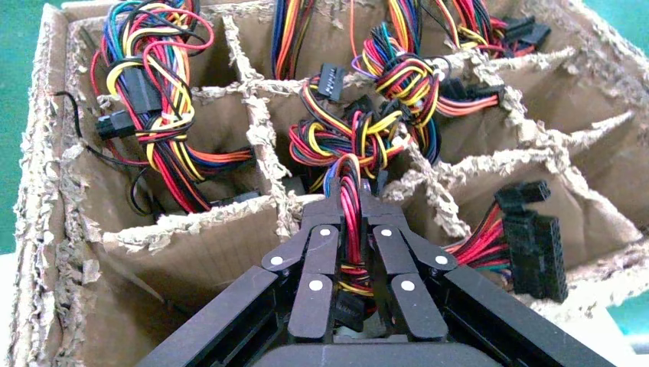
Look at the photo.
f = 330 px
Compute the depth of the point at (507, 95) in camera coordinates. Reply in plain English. About 0.233 m from the camera.
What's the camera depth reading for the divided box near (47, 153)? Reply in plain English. Approximately 0.157 m.
